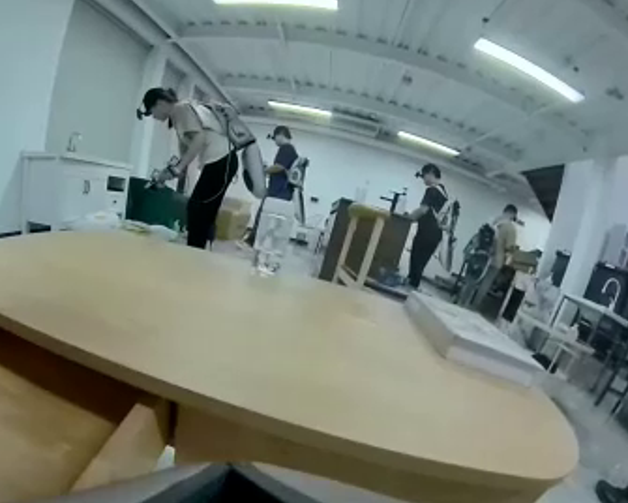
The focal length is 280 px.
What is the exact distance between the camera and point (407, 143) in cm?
555.2

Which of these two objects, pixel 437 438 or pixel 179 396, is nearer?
pixel 179 396

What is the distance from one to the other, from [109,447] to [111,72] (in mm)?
4077

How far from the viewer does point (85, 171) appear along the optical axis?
6.351ft

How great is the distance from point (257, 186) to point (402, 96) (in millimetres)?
3663

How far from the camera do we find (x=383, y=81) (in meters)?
4.264

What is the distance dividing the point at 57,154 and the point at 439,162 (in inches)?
236.43

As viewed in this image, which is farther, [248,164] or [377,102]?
[377,102]

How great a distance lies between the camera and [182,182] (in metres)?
4.772

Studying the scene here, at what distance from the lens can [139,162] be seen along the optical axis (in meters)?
3.380

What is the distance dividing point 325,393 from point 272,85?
18.476ft

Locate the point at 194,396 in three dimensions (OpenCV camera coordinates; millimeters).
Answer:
(-76, 93, 155)

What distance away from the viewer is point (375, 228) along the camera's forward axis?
1.041 m

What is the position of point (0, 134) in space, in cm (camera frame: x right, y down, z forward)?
(-227.6, -113.0, 136.6)

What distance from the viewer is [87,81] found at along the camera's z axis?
234.8 centimetres

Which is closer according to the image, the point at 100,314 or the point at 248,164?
the point at 100,314

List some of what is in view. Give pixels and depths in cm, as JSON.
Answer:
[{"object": "tabletop", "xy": [278, 355], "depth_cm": 24.5}]

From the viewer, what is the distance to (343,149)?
555.1cm
